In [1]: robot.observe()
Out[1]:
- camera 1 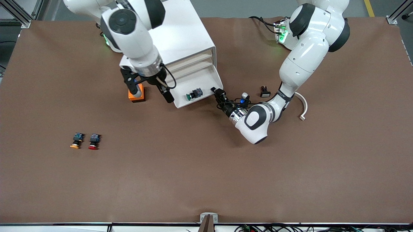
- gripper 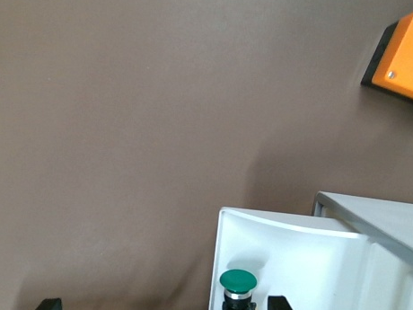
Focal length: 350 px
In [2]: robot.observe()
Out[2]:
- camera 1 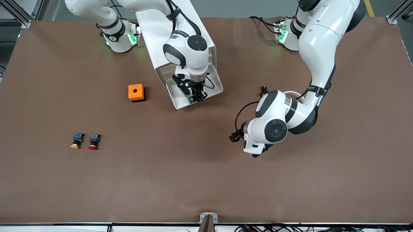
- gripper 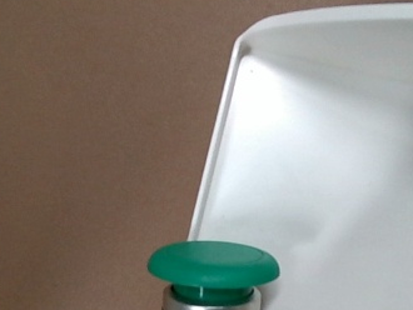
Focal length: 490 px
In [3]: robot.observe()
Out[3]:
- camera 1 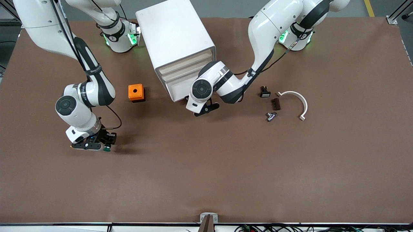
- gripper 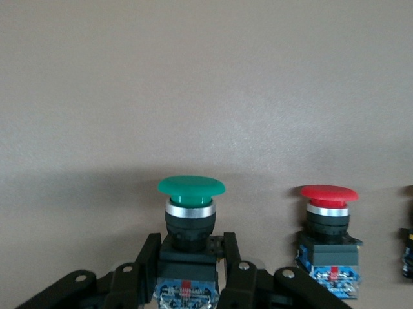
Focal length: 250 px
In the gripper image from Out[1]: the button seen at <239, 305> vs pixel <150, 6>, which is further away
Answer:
Pixel <150, 6>.
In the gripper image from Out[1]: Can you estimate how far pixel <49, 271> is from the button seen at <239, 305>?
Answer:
283 mm.
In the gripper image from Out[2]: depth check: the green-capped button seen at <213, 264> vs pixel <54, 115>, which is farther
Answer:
Pixel <54, 115>.
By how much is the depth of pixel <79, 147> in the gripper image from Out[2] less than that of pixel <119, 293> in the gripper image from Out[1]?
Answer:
206 mm.
